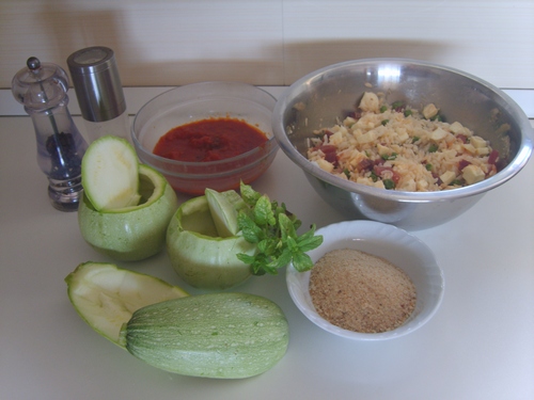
The white ceramic bowl at pixel (386, 250) sits 681 millimeters from the camera.
The camera is separated from the pepper grinder at pixel (52, 130) by 722 millimeters.
The depth of the metal salt shaker is 722 millimeters.
The mint sprig appears at a camera distance of 631 millimeters.
In this photo, of the spot at (366, 283) and the spot at (415, 94), the one closer to the camera is the spot at (366, 283).
The spot at (493, 161) is at a depth of 725 millimeters.
The depth of the spot at (349, 166) is 724 millimeters.
